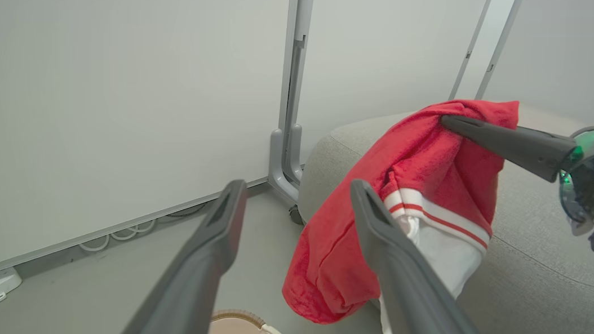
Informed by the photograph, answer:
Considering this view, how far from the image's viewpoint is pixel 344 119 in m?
1.01

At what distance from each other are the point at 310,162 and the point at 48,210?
54.2cm

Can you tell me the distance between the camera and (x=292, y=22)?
69.5cm

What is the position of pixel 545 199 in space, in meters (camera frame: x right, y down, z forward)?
(0.376, 0.049, 0.391)

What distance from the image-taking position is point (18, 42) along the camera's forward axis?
1.347 feet

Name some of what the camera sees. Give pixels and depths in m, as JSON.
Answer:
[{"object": "held garment", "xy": [426, 166], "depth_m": 0.189}]

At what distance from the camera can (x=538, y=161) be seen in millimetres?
153

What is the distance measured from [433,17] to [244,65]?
2.773 feet

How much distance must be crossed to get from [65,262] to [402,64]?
1.23 meters

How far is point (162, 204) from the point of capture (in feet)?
2.29

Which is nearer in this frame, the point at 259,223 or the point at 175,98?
the point at 175,98

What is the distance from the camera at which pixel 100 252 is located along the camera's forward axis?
2.207 feet

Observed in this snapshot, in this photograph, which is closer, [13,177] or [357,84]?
[13,177]

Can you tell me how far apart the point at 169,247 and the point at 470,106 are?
0.73 meters

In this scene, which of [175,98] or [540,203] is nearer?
[540,203]

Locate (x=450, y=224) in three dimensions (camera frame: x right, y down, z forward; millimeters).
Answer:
(114, 43, 199)

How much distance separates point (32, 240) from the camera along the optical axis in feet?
1.79

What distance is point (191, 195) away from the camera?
74.3 cm
